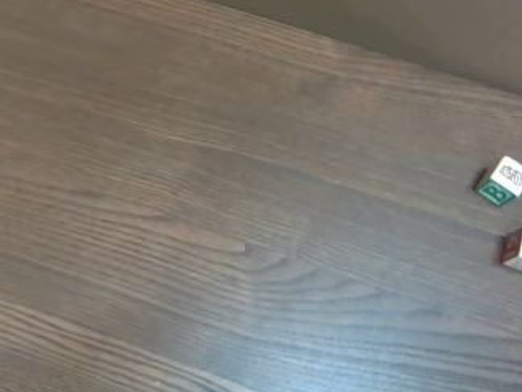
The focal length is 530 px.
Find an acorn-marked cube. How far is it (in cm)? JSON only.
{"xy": [503, 184], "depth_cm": 47.7}
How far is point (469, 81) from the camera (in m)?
0.55
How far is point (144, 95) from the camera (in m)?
0.53
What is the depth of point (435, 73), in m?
0.55
